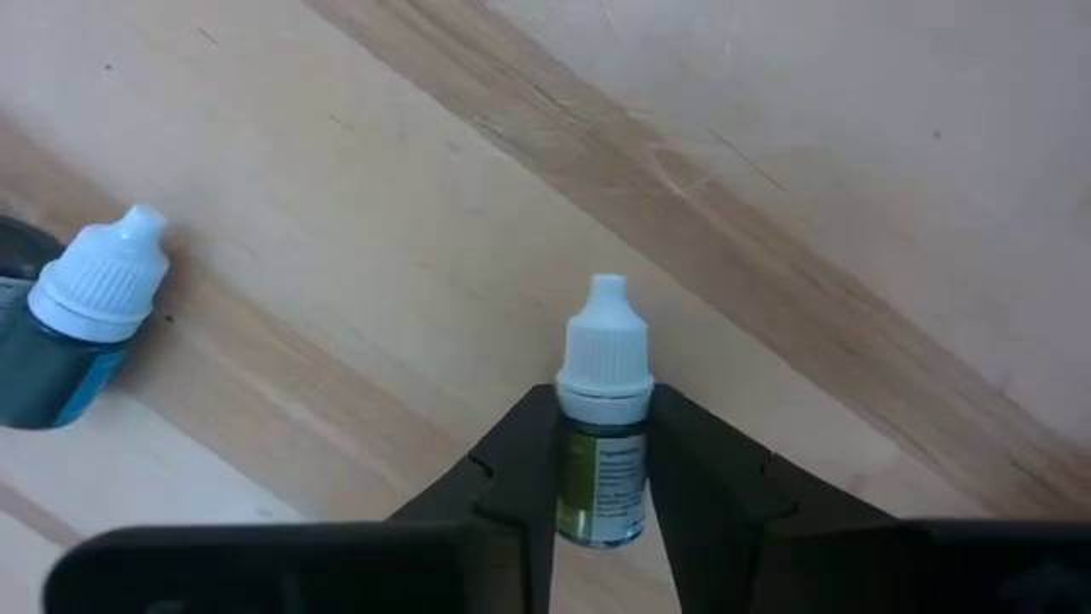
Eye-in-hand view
To have a horizontal scan of the image reach the bottle near x=604, y=377 only after the white cap near x=96, y=287, should it begin at the right or left edge?
A) left B) right
Answer: A) left
If the robot exchanged the positions of the bottle near x=604, y=377 and the white cap near x=96, y=287, would the bottle near x=604, y=377 appear on the right or left of the white cap near x=96, y=287?
A) left B) right
Answer: A) left
